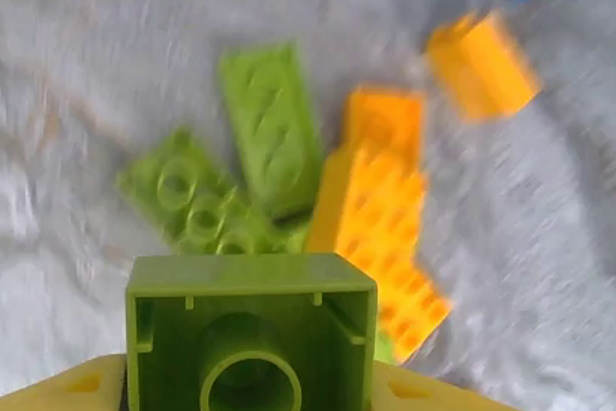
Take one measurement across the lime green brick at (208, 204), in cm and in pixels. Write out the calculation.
Real span ≈ 3.2 cm
Edge pixels: (167, 241), (234, 182)
Span in pixels = √((234 - 167)² + (241 - 182)²) = 89 px
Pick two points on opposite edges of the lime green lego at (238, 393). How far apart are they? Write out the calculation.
Real span ≈ 3.0 cm
Edge pixels: (128, 393), (369, 393)
Span in pixels = 369 - 128 = 241 px
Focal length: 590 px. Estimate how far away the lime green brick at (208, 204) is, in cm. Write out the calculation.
Depth = focal length × real span / span in pixels = 590 × 3.2 / 89 = 21.2 cm
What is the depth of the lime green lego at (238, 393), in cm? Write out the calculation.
Depth = focal length × real span / span in pixels = 590 × 3.0 / 241 = 7.3 cm
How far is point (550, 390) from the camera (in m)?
0.27
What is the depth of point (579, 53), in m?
0.28
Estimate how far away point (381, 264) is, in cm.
19.8
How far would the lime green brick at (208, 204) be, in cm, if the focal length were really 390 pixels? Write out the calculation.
Depth = focal length × real span / span in pixels = 390 × 3.2 / 89 = 14.0 cm
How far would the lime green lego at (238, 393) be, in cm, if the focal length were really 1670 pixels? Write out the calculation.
Depth = focal length × real span / span in pixels = 1670 × 3.0 / 241 = 20.8 cm
